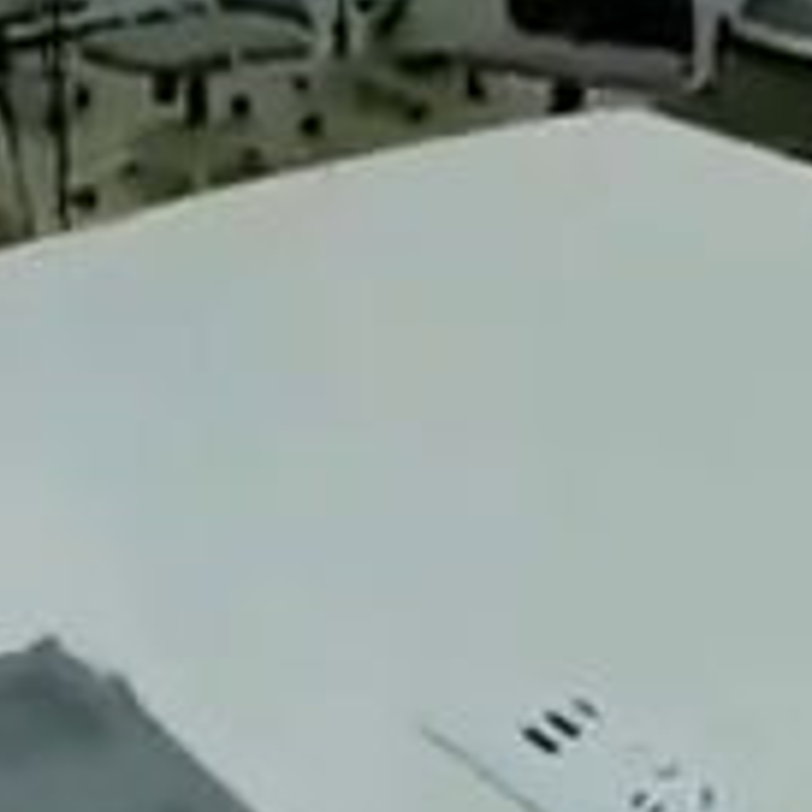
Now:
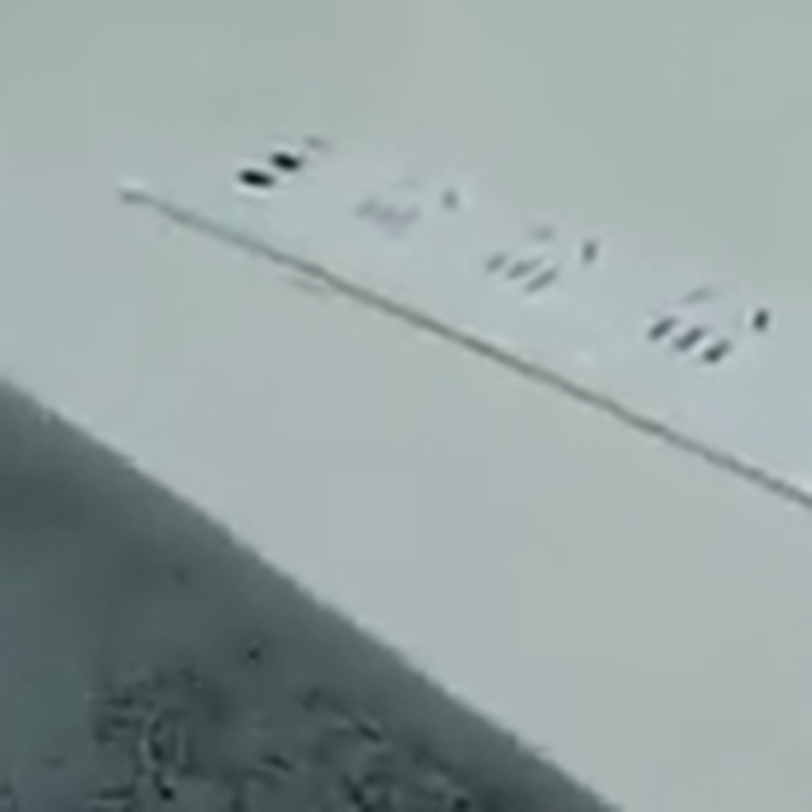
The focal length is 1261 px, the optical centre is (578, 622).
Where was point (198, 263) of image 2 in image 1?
out of view
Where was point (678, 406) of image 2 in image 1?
out of view
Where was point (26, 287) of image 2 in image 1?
out of view
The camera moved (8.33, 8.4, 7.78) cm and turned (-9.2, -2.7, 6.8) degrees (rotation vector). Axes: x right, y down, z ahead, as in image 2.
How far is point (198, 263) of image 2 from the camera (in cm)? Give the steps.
Same point in image 1: out of view, so can't triangulate
Depth ~ 27.4 cm
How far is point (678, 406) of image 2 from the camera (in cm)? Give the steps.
Same point in image 1: out of view, so can't triangulate
Depth ~ 22.8 cm
